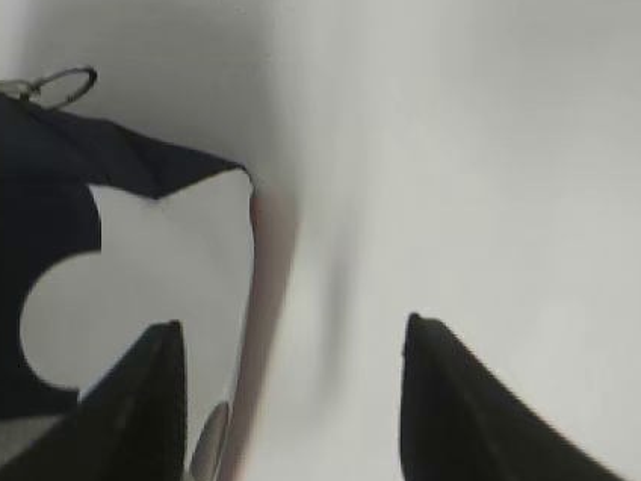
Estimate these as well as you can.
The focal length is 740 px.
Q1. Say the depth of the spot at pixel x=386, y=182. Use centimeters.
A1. It's 30.0 centimeters away.

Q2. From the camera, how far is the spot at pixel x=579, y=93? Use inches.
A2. The spot at pixel x=579, y=93 sits about 10.6 inches away.

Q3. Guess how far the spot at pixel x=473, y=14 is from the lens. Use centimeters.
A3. It's roughly 28.0 centimeters from the lens.

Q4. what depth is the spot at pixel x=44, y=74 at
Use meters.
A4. About 0.364 meters.

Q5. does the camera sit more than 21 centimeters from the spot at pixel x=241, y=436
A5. Yes

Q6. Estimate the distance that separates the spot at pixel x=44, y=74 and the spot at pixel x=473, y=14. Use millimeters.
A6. About 212 millimeters.

